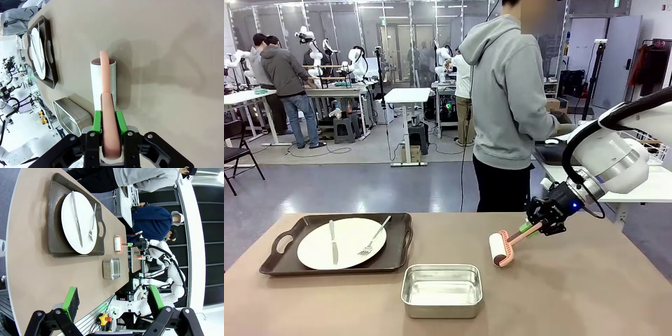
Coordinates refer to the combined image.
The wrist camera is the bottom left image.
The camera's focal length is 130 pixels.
The z-distance from the camera to the plate at (85,214) is 0.53 meters.
The depth of the point at (211,217) is 3.22 meters.
In this image, the depth of the point at (215,308) is roughly 2.96 meters.
The point at (205,183) appears at a camera distance of 3.10 meters.
